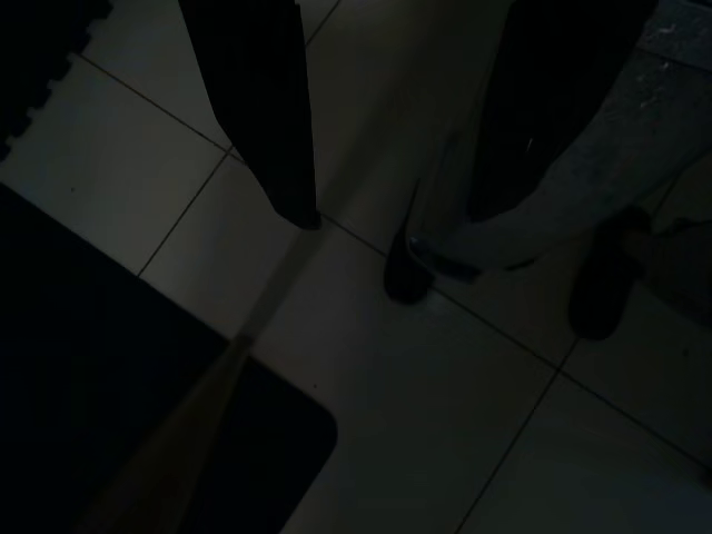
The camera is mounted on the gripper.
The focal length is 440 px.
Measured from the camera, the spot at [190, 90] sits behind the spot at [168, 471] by four hundred fourteen millimetres.
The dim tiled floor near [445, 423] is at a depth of six hundred twelve millimetres.
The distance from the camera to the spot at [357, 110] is six hundred sixty-eight millimetres.
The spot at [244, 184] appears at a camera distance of six hundred seventy-one millimetres.
